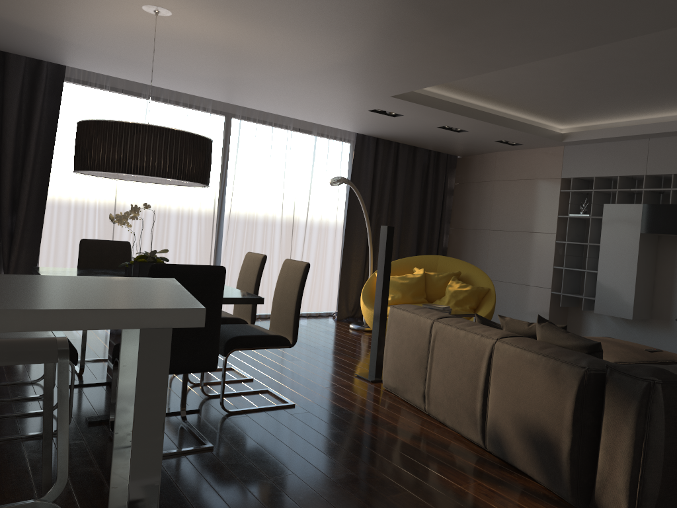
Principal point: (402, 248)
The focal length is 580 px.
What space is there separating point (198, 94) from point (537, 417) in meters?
4.94

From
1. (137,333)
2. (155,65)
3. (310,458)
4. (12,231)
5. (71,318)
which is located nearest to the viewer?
(71,318)

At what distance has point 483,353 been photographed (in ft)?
11.0

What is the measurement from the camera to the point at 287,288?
13.1 ft

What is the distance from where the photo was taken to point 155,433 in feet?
3.92

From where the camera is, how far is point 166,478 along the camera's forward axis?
8.70 feet

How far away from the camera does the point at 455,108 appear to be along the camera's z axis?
5990 millimetres

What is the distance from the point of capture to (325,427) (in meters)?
3.52

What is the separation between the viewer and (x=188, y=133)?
3532 millimetres

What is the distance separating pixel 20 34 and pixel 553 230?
229 inches

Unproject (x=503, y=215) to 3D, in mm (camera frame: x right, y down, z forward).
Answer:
(1395, -454, 8031)

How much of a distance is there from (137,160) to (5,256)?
303 centimetres

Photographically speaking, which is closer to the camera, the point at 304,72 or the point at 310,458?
the point at 310,458

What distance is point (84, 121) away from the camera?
11.2 ft

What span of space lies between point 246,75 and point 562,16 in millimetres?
2966

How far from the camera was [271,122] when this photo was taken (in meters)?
7.31

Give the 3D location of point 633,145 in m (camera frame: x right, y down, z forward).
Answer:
(2.60, -1.16, 6.53)

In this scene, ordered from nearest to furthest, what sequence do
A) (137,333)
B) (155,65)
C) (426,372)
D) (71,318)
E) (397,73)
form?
(71,318) → (137,333) → (426,372) → (397,73) → (155,65)

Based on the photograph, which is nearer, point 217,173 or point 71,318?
point 71,318

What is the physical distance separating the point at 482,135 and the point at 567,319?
2614 mm

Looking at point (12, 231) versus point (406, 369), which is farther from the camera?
point (12, 231)

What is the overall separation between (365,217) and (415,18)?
3.70m

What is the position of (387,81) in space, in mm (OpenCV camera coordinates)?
(-129, -1421, 4946)
